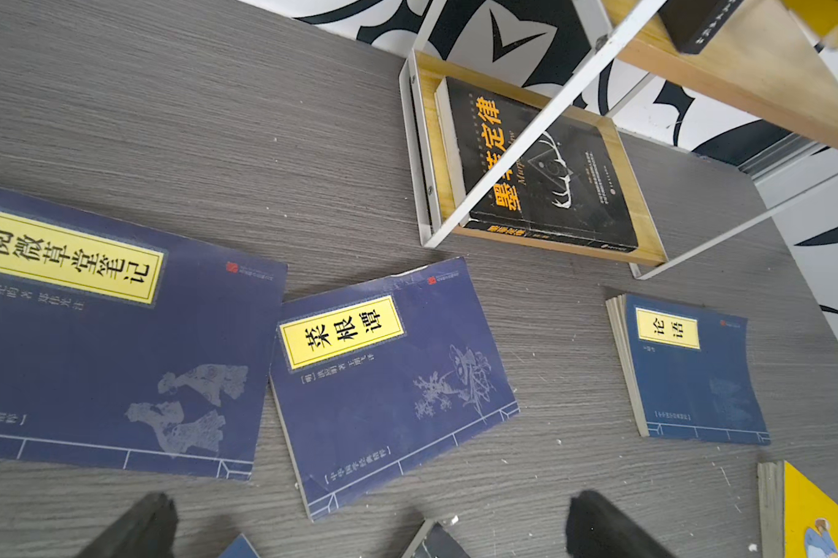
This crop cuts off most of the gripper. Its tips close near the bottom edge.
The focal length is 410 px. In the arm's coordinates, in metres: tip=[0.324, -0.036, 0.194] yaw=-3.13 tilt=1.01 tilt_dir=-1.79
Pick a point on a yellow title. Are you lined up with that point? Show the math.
Yellow title: at (505, 157)
Spot straight below the gripper: (257, 526)
Offset right in the picture ≈ 0.118 m
Offset up in the picture ≈ 0.198 m
Picture right, in the arm's axes = (cos(yaw), sin(yaw)) = (cos(-3.13), sin(-3.13)) = (-1.000, -0.012)
Picture up, in the arm's axes = (-sin(yaw), cos(yaw)) = (0.012, -1.000)
Move = offset right × picture right + offset up × picture up = 0.118 × (-1.000, -0.012) + 0.198 × (0.012, -1.000) = (-0.116, -0.199) m
Goal = tip + move = (0.324, -0.036) + (-0.116, -0.199) = (0.208, -0.235) m
Distance to move = √((-0.116)² + (-0.199)²) = 0.230 m
Lined up (within 0.02 m)? 0.230 ≥ 0.02, so no
